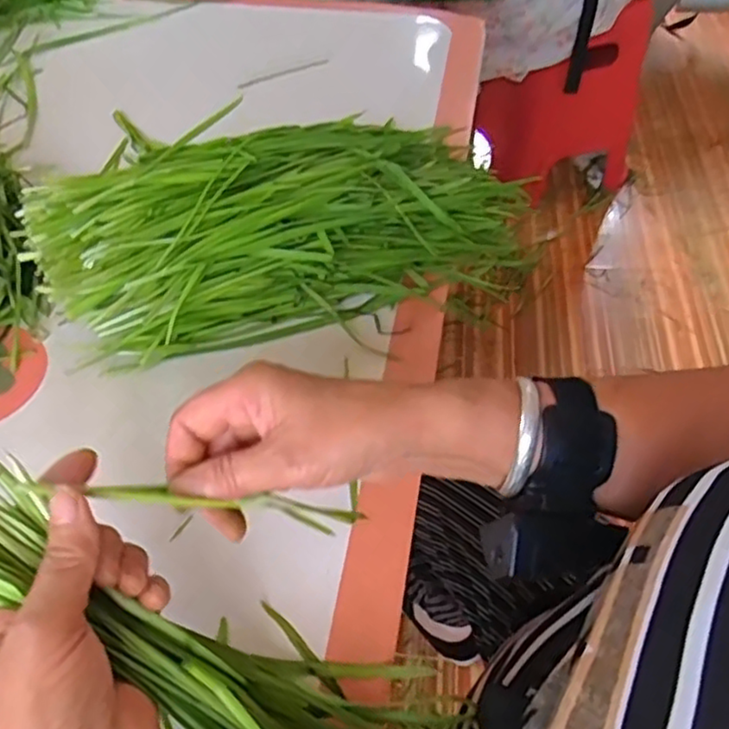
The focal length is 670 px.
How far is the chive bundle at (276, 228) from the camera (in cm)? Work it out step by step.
Endpoints: (41, 276), (518, 183)
Actual span ~ 35.4 cm
Apparent span = sqrt((518 - 41)**2 + (276 - 183)**2) = 486 px
Depth = focal length * actual span / apparent span = 670 * 35.4 / 486 = 48.8 cm
